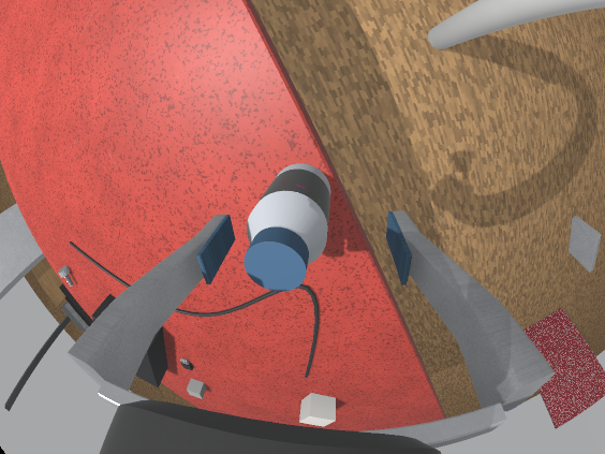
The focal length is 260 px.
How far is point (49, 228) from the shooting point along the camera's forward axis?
292mm

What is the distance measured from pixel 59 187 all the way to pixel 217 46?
0.305 metres

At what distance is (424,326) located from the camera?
1.332 m

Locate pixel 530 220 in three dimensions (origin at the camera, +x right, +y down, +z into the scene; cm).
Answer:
(112.9, -0.7, 91.5)

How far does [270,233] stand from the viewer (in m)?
0.118

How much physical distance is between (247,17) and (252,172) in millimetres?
122

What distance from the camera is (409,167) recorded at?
0.900 meters

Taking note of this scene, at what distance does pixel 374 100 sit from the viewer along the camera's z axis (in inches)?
31.41

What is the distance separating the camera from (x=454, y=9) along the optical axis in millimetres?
561

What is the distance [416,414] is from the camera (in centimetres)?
42.7

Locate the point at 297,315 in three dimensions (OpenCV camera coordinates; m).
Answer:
(-0.007, 0.098, 0.274)

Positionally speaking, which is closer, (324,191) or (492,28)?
(324,191)

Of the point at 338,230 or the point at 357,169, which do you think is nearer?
the point at 338,230

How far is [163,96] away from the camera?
0.175 meters

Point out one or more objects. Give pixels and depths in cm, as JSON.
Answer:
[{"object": "plug", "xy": [187, 364], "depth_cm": 37.9}, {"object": "bottle", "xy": [288, 228], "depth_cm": 12.3}, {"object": "block", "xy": [196, 389], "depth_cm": 40.9}, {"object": "cube", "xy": [318, 410], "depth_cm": 35.2}, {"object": "bolt", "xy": [63, 273], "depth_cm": 31.4}]

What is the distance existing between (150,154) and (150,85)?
0.204ft

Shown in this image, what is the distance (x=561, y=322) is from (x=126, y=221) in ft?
7.893

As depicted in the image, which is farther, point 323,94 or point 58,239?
point 323,94
